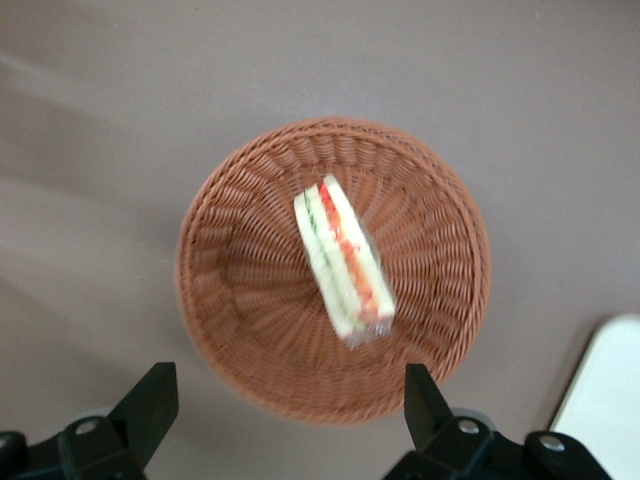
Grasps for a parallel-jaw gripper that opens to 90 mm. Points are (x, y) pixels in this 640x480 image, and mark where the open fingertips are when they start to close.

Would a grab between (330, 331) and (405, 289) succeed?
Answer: Yes

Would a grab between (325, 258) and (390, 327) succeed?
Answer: No

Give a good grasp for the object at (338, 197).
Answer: [[308, 296], [392, 257]]

